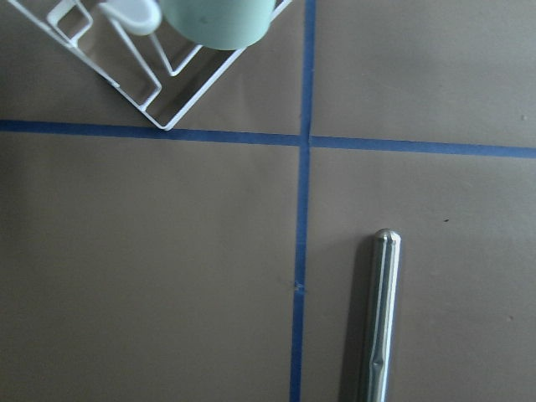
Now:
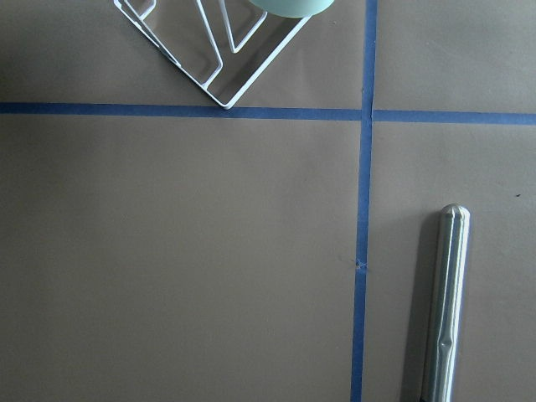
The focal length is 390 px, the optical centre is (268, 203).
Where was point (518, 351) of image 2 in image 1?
[447, 369]
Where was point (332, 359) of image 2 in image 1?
[270, 381]
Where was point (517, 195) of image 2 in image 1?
[446, 220]
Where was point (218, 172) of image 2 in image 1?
[156, 194]
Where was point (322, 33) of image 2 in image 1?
[261, 59]
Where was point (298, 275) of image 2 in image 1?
[236, 297]
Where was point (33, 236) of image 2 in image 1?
out of view
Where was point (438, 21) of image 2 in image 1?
[373, 53]
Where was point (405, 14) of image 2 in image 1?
[342, 45]
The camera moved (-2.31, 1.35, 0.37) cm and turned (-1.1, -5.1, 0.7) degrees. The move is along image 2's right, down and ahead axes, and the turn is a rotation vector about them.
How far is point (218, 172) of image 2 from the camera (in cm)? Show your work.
In image 1: (156, 194)
Lens distortion: small
Corrected for the turn = (156, 194) rotated by (1.1, 5.1, -0.7) degrees = (193, 188)
Disparity in x = 193 − 218 = -25 px
Pixels from centre = 193 − 268 = -75 px
Depth = (focal length × move right − pixels from centre × move ahead) ÷ disparity = (390 × (-2.31) − (-75) × 0.37) ÷ (-25) = (-900.9 − (-27.75)) ÷ (-25) = -873.15 ÷ (-25) = 34.9 cm
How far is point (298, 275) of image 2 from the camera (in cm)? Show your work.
In image 1: (236, 297)
Lens distortion: small
Corrected for the turn = (236, 297) rotated by (1.1, 5.1, -0.7) degrees = (272, 289)
Disparity in x = 272 − 298 = -26 px
Pixels from centre = 272 − 268 = 4 px
Depth = (focal length × move right − pixels from centre × move ahead) ÷ disparity = (390 × (-2.31) − 4 × 0.37) ÷ (-26) = (-900.9 − 1.48) ÷ (-26) = -902.38 ÷ (-26) = 34.7 cm
